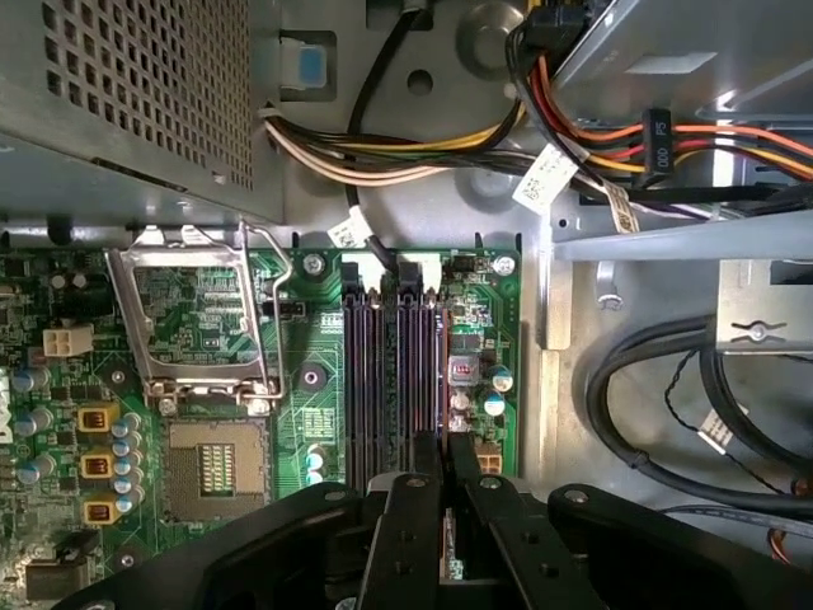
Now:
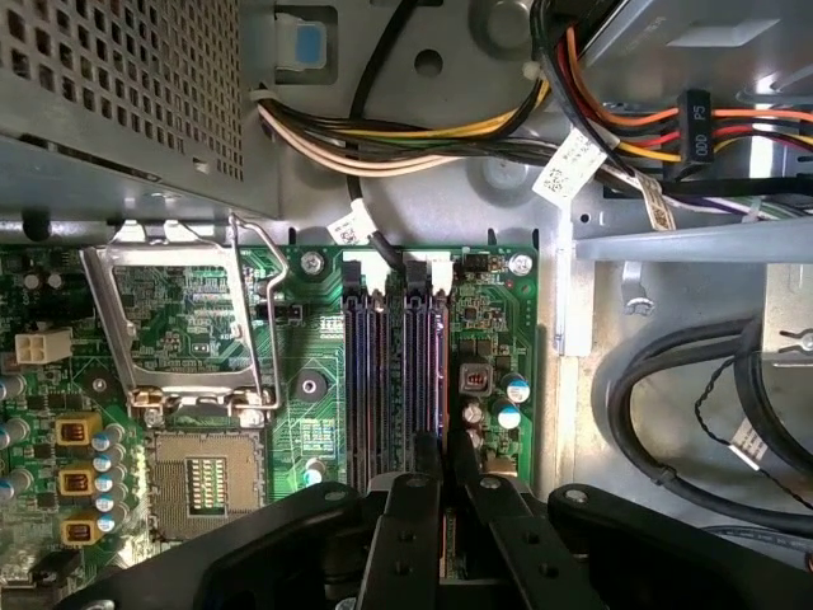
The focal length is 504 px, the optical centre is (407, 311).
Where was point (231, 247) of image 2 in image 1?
[242, 249]
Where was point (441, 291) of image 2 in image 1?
[431, 289]
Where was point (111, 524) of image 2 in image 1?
[128, 505]
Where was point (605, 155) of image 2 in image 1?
[576, 167]
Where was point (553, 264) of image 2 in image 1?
[534, 265]
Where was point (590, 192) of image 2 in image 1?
[566, 199]
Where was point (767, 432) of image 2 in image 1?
[731, 419]
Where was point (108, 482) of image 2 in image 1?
[126, 466]
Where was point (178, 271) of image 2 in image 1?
[191, 272]
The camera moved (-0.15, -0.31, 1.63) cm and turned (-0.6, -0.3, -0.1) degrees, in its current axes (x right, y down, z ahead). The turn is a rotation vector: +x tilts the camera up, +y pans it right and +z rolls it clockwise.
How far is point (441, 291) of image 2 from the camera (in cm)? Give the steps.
Same point in image 1: (431, 289)
Lens distortion: small
With the camera's turn undone = (431, 289) rotated by (0.6, 0.3, 0.1) degrees = (434, 284)
Parallax in x = 434 - 441 = -7 px, too small to triangulate
Depth by eye ≈ 15.9 cm
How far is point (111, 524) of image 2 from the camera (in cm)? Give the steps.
Same point in image 1: (128, 505)
Lens distortion: small
With the camera's turn undone = (128, 505) rotated by (0.6, 0.3, 0.1) degrees = (132, 498)
Parallax in y = 498 - 524 = -26 px
Pixels from centre = 498 - 311 = 187 px
Depth = (focal length * move down - pixels from centre * move ahead) / parallax = (504 * (-0.31) - 187 * 1.63) / (-26) = (-156.24 - 304.81) / (-26) = -461.05 / (-26) = 17.7 cm
